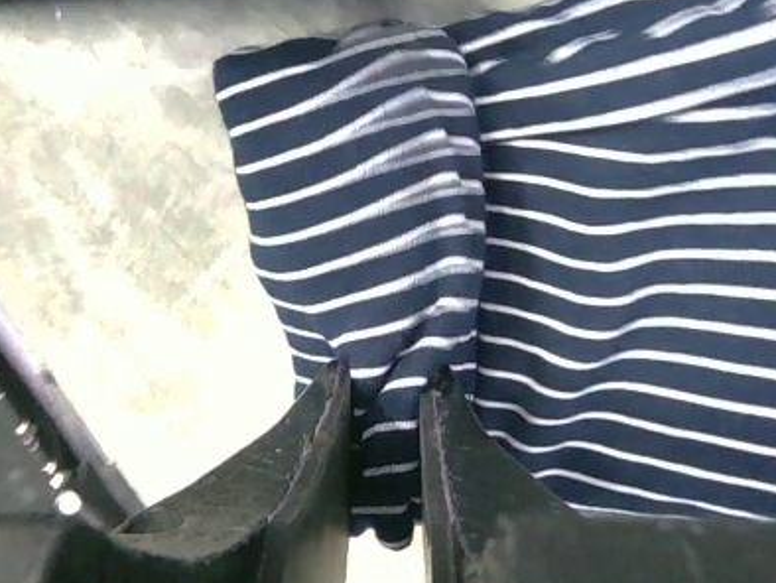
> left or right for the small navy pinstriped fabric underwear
right
